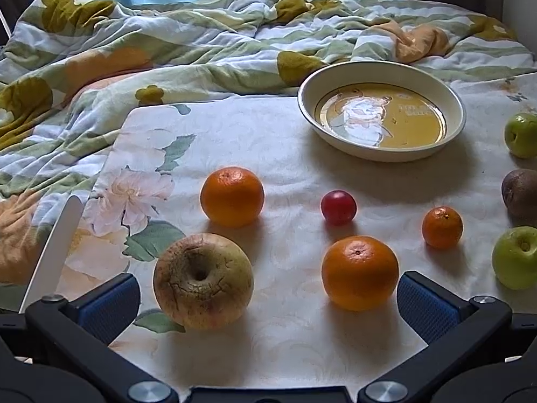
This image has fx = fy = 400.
If a laser dot intended for the wrinkled yellow apple fell on the large orange at column 360, row 272, would the dot be off to the left or right of where it should be?
A: left
B: right
B
Suppose the large orange at column 360, row 272 stays put and the wrinkled yellow apple gets nudged away from it. Seen from the camera, does the wrinkled yellow apple slide right or left?
A: left
B: right
A
